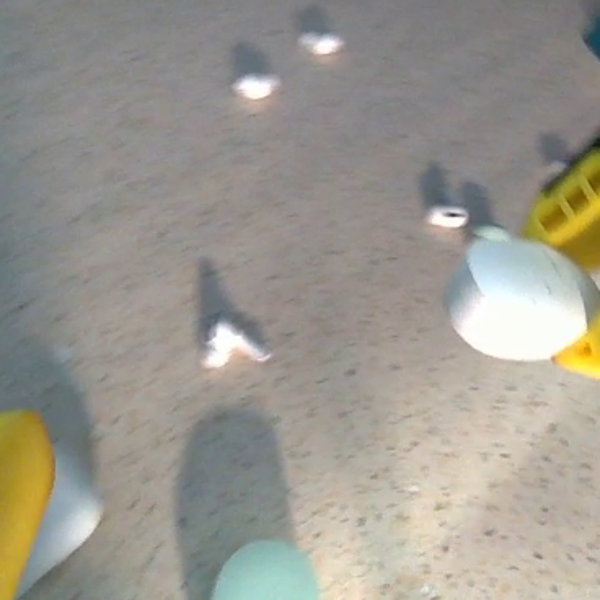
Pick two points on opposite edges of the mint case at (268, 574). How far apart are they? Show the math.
Real span ≈ 3.5 cm
Edges: (219, 574), (313, 574)
Span in the image = 313 - 219 = 94 px
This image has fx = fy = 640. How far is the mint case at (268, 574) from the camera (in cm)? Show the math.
Depth = focal length · real span / span in the image = 640 · 3.5 / 94 = 23.8 cm
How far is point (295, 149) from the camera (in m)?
0.408
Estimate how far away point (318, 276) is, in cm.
35.3
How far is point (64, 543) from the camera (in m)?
0.233
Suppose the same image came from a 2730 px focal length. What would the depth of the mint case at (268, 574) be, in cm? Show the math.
Depth = focal length · real span / span in the image = 2730 · 3.5 / 94 = 101.6 cm
